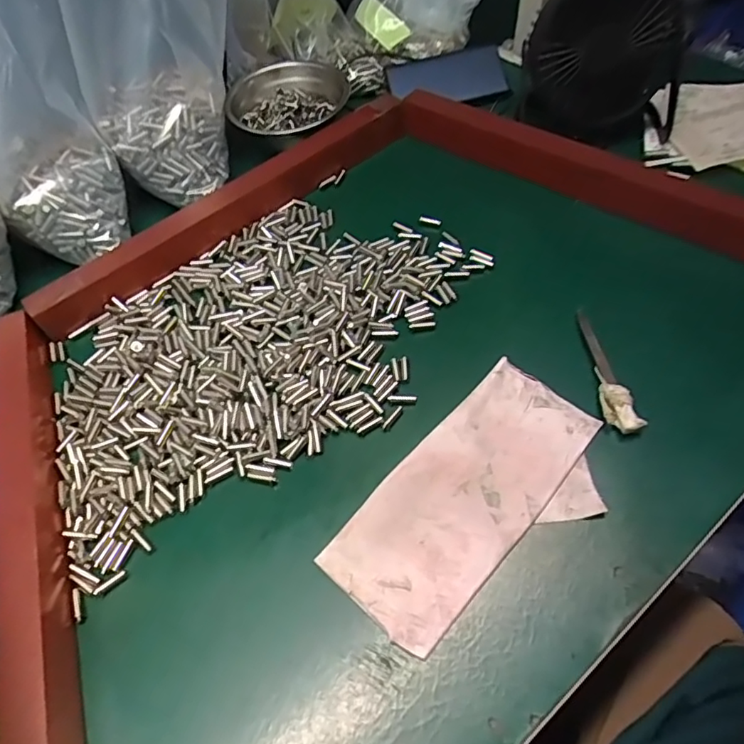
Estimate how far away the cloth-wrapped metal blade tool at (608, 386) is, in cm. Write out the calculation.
Opposite edges: (576, 312), (642, 429)
Actual size across the line of sight ≈ 9.5 cm
Size in the image = √((642 − 576)² + (429 − 312)²) = 134 px
Focal length ≈ 550 px
Depth = focal length × actual size ÷ size in the image = 550 × 9.5 ÷ 134 = 39.0 cm
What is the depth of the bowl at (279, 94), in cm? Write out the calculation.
Opposite edges: (225, 110), (350, 87)
Actual size across the line of sight ≈ 13.5 cm
Size in the image = √((350 − 225)² + (110 − 87)²) = 127 px
Depth = focal length × actual size ÷ size in the image = 550 × 13.5 ÷ 127 = 58.5 cm
